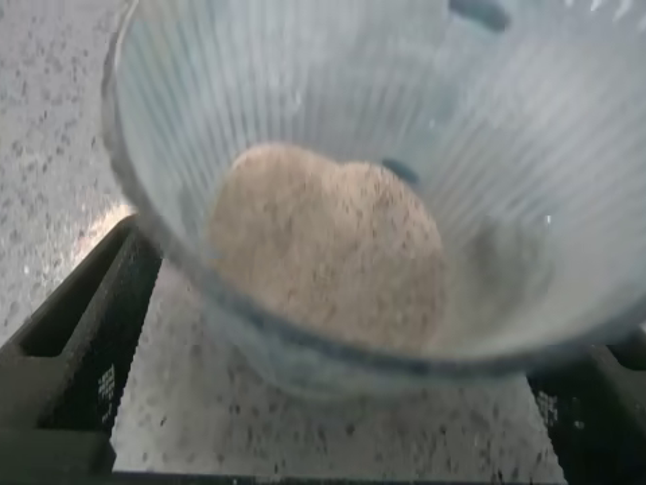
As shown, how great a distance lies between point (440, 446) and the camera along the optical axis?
0.466ft

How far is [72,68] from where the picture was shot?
190 millimetres

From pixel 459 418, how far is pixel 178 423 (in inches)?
3.60

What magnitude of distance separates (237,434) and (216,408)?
0.011 metres

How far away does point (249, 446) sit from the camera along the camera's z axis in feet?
0.442

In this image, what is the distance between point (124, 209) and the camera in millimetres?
164

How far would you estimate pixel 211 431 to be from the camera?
0.135 meters

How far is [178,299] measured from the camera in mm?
152

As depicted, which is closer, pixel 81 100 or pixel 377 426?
pixel 377 426

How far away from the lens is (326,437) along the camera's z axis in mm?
139

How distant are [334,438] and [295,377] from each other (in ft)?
0.075

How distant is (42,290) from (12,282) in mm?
11

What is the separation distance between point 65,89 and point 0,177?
0.049 meters

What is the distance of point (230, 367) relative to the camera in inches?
5.68

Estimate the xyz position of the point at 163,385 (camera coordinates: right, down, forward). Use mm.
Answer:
(-52, 47, 139)

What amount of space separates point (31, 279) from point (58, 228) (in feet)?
0.070

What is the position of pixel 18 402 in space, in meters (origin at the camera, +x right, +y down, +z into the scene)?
(-0.047, 0.025, 0.063)

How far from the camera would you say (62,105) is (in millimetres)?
181

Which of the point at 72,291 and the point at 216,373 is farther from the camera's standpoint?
the point at 216,373

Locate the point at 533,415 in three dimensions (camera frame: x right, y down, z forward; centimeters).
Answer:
(7.0, 5.8, 15.0)

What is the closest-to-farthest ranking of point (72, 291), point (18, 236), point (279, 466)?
point (72, 291) < point (279, 466) < point (18, 236)

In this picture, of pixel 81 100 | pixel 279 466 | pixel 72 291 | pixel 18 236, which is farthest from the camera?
pixel 81 100

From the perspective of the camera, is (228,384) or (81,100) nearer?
(228,384)
